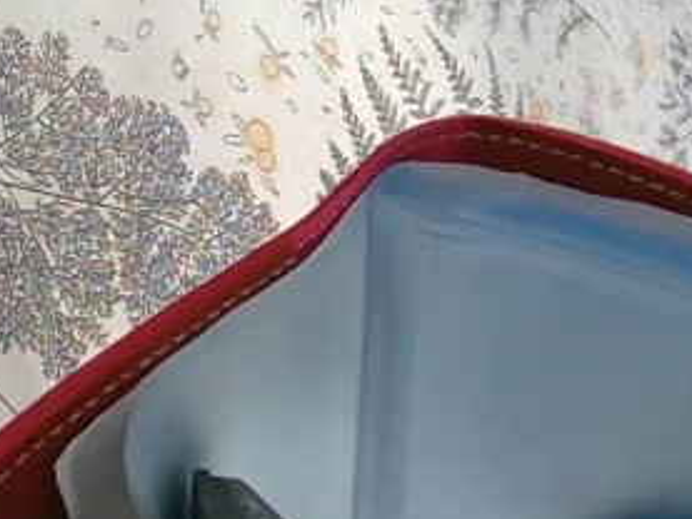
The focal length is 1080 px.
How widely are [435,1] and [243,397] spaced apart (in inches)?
12.29

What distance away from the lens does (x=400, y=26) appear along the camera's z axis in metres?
0.41

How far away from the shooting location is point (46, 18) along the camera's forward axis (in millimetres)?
279

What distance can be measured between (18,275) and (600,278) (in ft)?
0.51

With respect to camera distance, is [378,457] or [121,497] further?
[378,457]

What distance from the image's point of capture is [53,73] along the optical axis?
27.8cm

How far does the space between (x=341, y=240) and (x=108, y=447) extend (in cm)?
4.8

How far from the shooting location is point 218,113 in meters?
0.33

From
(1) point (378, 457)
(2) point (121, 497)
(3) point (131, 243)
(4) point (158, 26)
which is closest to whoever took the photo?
(2) point (121, 497)

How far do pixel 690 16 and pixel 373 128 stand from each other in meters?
0.31

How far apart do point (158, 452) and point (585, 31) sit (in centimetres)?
44.1

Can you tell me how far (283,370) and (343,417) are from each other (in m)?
0.02

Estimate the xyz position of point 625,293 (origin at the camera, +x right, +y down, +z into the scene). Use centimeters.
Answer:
(3.6, 0.5, 15.4)

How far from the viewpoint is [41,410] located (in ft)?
0.39

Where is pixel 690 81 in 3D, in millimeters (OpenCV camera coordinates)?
(175, -92, 630)

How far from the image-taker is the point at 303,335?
0.519 ft

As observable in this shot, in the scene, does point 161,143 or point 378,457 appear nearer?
point 378,457

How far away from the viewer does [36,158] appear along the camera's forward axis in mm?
269

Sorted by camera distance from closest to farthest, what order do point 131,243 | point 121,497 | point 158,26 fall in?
point 121,497 < point 131,243 < point 158,26

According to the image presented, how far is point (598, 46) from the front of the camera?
546 millimetres

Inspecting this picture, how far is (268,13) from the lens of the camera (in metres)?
0.35

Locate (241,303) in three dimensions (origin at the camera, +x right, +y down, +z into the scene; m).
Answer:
(-0.014, 0.006, 0.142)

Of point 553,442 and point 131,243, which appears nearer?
point 553,442
